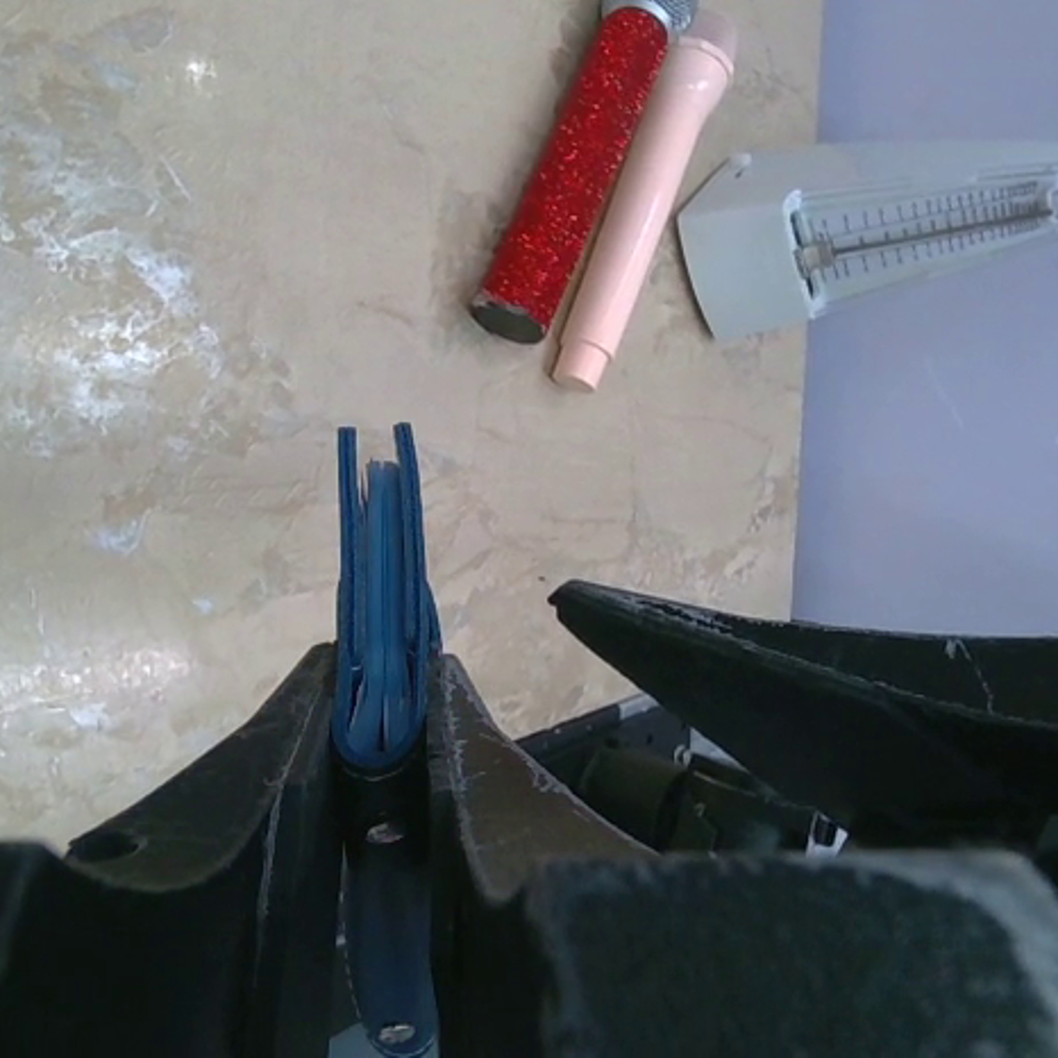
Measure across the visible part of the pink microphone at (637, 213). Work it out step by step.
Real span ≈ 23.0 cm
Edge pixels: (566, 384), (721, 16)
Span in the image = √((721 − 566)² + (384 − 16)²) = 399 px
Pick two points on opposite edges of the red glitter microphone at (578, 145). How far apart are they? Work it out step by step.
Real span ≈ 3.8 cm
Edge pixels: (551, 133), (620, 163)
Span in the image = √((620 − 551)² + (163 − 133)²) = 75 px
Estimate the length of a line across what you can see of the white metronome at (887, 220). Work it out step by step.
Real span ≈ 8.4 cm
Edge pixels: (870, 145), (902, 281)
Span in the image = √((902 − 870)² + (281 − 145)²) = 140 px
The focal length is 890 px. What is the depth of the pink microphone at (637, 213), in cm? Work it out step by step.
Depth = focal length × real span / span in the image = 890 × 23.0 / 399 = 51.3 cm
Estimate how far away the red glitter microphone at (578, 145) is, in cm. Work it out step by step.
Depth = focal length × real span / span in the image = 890 × 3.8 / 75 = 45.1 cm
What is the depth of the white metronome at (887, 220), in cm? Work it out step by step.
Depth = focal length × real span / span in the image = 890 × 8.4 / 140 = 53.4 cm
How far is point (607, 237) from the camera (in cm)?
48.3
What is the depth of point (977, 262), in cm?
49.6
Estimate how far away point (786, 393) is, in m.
0.68
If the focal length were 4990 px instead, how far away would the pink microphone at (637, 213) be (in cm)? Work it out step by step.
Depth = focal length × real span / span in the image = 4990 × 23.0 / 399 = 287.6 cm
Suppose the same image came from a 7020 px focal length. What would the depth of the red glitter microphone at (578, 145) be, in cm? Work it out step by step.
Depth = focal length × real span / span in the image = 7020 × 3.8 / 75 = 355.7 cm
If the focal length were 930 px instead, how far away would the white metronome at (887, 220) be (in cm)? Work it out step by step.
Depth = focal length × real span / span in the image = 930 × 8.4 / 140 = 55.8 cm
